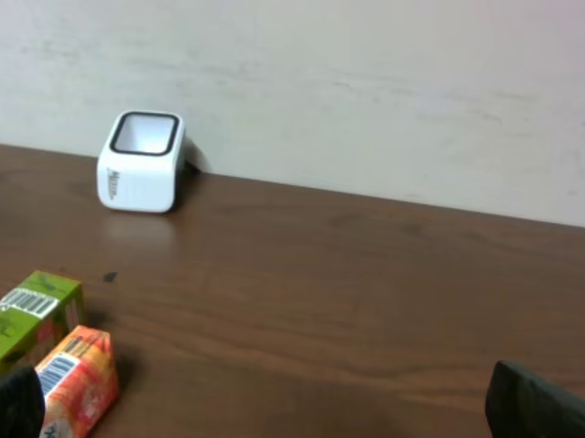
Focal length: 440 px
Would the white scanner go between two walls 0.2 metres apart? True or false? True.
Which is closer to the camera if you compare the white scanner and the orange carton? The orange carton.
